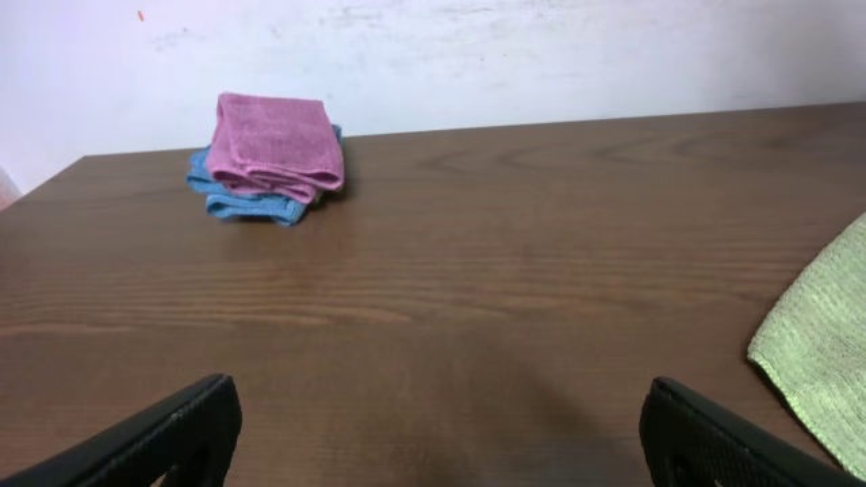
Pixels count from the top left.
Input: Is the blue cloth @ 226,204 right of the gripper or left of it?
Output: left
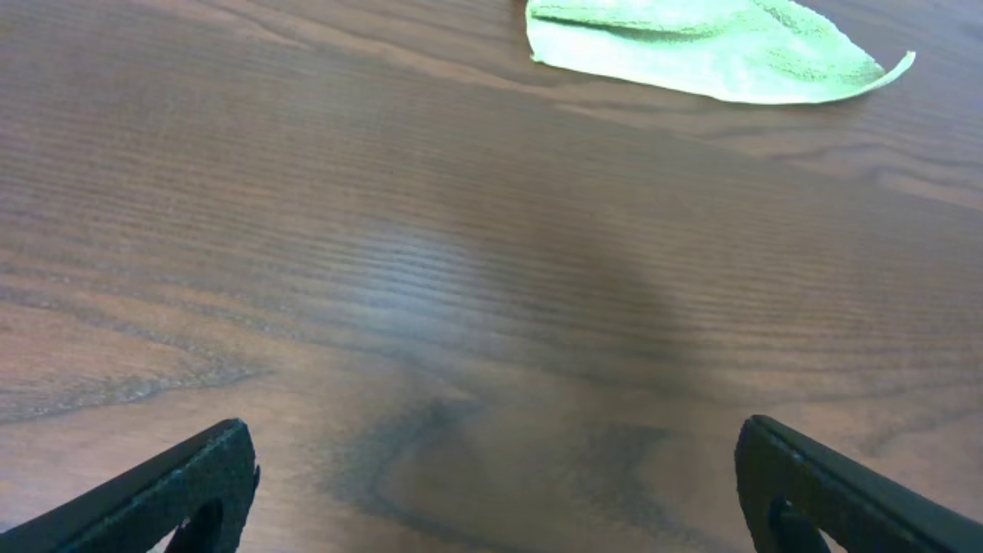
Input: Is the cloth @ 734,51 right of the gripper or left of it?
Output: right
